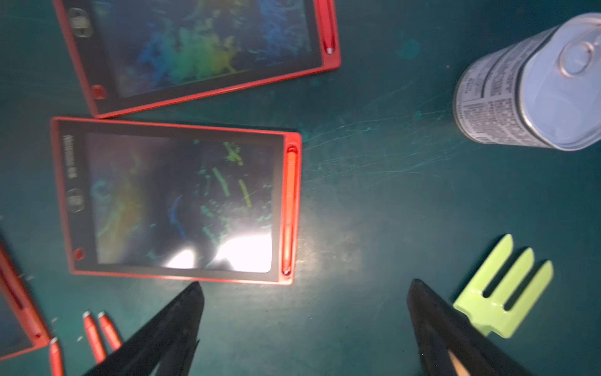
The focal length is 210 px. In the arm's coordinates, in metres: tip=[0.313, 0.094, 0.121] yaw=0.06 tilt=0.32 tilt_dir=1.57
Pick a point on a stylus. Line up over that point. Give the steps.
Stylus: at (290, 208)
Going straight down, the gripper lands at: (299, 214)
Gap right in the picture: about -0.010 m
Gap up in the picture: about 0.007 m
Picture right, in the arm's axes = (cos(yaw), sin(yaw)) = (cos(0.06), sin(0.06)) = (0.998, 0.060)
Picture up, in the arm's axes = (-sin(yaw), cos(yaw)) = (-0.060, 0.998)
Move = gap right * picture right + gap up * picture up = -0.010 * (0.998, 0.060) + 0.007 * (-0.060, 0.998) = (-0.010, 0.006) m
New position = tip + move = (0.313, 0.094) + (-0.010, 0.006) = (0.303, 0.100) m
Length of the move = sqrt((-0.010)^2 + 0.006^2) = 0.012 m
Lined up already (within 0.02 m)? 0.012 < 0.02, so yes
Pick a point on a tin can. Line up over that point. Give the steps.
Tin can: at (533, 85)
Going straight down, the gripper lands at: (299, 214)
Gap right in the picture: about 0.148 m
Gap up in the picture: about 0.099 m
Picture right, in the arm's axes = (cos(yaw), sin(yaw)) = (cos(0.06), sin(0.06)) = (0.998, 0.060)
Picture up, in the arm's axes = (-sin(yaw), cos(yaw)) = (-0.060, 0.998)
Move = gap right * picture right + gap up * picture up = 0.148 * (0.998, 0.060) + 0.099 * (-0.060, 0.998) = (0.142, 0.108) m
New position = tip + move = (0.313, 0.094) + (0.142, 0.108) = (0.455, 0.202) m
Length of the move = sqrt(0.142^2 + 0.108^2) = 0.178 m
Lined up already (within 0.02 m)? 0.178 >= 0.02, so no
